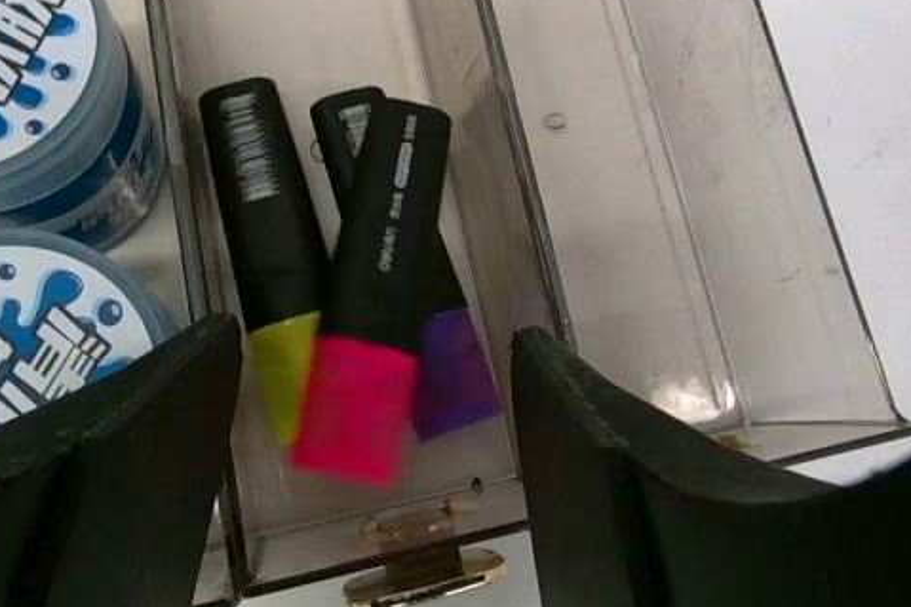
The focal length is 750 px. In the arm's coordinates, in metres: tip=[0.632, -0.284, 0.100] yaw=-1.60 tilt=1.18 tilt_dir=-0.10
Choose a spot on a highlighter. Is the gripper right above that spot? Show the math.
Highlighter: pixel (276, 248)
Spot straight below the gripper: (351, 365)
Error right in the picture ≈ -0.020 m
Error up in the picture ≈ 0.034 m
Picture right, in the arm's axes = (cos(yaw), sin(yaw)) = (cos(-1.60), sin(-1.60)) = (-0.029, -1.000)
Picture up, in the arm's axes = (-sin(yaw), cos(yaw)) = (1.000, -0.029)
Move = error right * picture right + error up * picture up = -0.020 * (-0.029, -1.000) + 0.034 * (1.000, -0.029) = (0.035, 0.019) m
New position = tip + move = (0.632, -0.284) + (0.035, 0.019) = (0.667, -0.265) m
Length of the move = sqrt(0.035^2 + 0.019^2) = 0.040 m
Lined up (within 0.02 m)? 0.040 >= 0.02, so no
